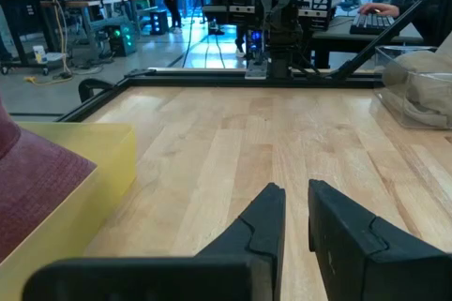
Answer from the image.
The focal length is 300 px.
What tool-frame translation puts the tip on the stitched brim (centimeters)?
Left 21.4 cm; down 7.3 cm; forward 11.9 cm

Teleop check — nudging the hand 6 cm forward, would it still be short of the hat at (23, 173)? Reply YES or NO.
YES

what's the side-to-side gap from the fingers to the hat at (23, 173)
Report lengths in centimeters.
Left 22.0 cm

